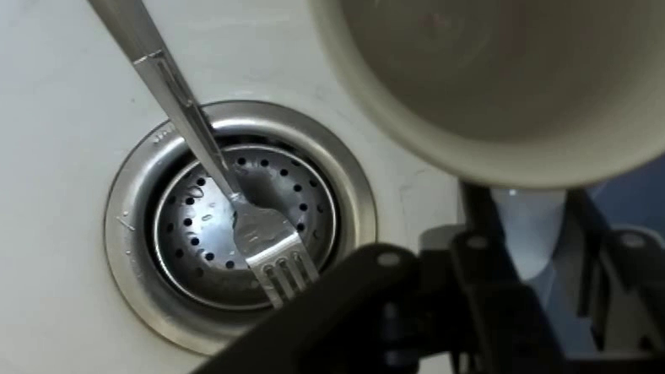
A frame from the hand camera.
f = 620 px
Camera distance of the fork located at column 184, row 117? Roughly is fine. Approx. 26 cm
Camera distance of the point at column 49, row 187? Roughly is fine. Approx. 26 cm
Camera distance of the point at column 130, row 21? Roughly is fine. Approx. 25 cm
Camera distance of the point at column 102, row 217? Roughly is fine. Approx. 27 cm
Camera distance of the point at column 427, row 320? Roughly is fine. Approx. 12 cm
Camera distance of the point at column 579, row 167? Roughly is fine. Approx. 12 cm
